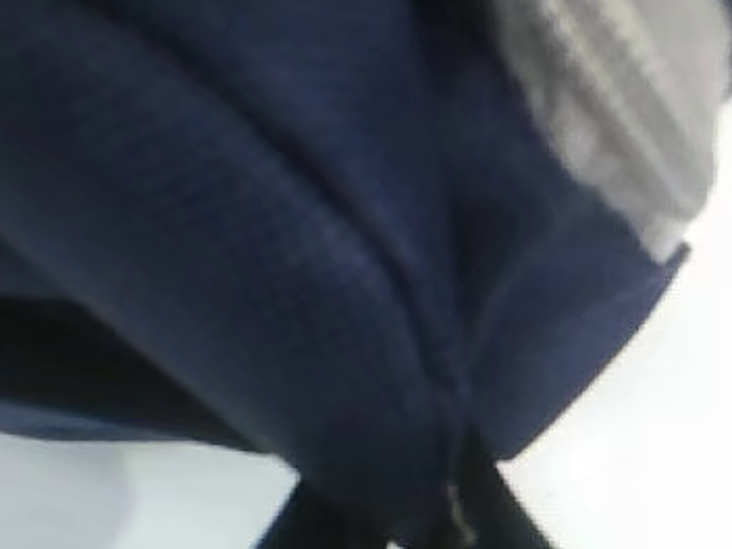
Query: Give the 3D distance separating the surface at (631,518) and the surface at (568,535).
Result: 1.2 centimeters.
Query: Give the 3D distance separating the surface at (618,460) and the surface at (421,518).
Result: 11.7 centimeters.
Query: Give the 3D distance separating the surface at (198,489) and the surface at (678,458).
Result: 9.3 centimeters.
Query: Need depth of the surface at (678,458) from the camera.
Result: 20.2 centimeters.
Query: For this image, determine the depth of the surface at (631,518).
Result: 20.0 centimeters.
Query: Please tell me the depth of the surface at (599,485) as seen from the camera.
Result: 20.1 centimeters.
